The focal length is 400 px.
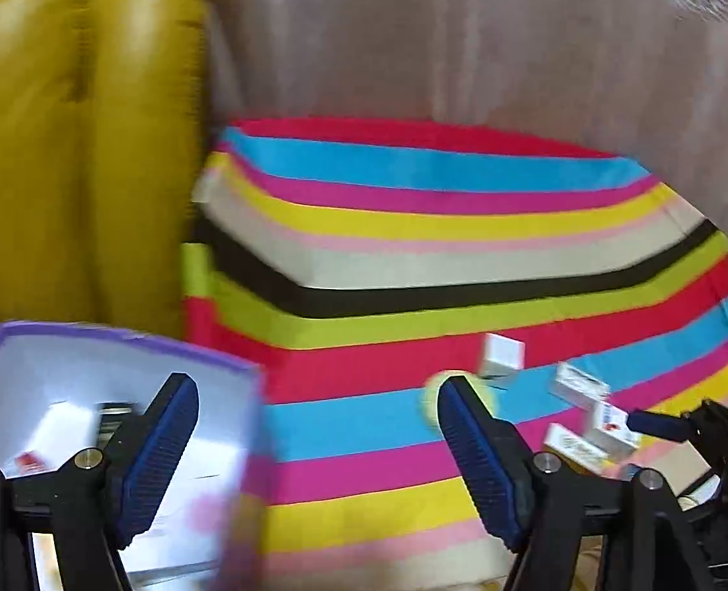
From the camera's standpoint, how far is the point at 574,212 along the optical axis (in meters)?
0.65

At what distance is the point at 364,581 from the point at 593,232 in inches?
25.65

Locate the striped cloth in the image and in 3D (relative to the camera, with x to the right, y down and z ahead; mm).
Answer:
(451, 240), at (132, -81, 580)

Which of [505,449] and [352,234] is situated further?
[352,234]

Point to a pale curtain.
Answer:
(451, 20)

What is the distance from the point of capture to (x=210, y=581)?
0.14m

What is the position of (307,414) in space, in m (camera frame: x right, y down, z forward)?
(-0.053, 0.116, 0.372)

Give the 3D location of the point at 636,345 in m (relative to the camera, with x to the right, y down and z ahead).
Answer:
(0.407, 0.079, 0.487)

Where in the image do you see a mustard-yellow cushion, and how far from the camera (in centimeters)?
(0, 137), 18.1 centimeters

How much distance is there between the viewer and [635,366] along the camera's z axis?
45.7cm

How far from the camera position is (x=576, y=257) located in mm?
606

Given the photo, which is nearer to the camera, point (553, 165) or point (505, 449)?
point (505, 449)

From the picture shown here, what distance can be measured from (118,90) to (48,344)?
22.2 cm

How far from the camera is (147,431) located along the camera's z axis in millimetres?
79

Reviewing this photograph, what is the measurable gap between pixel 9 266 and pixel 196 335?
170 mm

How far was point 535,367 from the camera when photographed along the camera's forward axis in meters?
0.45

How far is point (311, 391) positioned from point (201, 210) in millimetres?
205

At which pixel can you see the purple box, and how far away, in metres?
[64,446], 0.268 metres

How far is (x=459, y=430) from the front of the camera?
100 mm

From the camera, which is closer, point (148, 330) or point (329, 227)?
point (148, 330)

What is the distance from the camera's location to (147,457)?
0.07 m
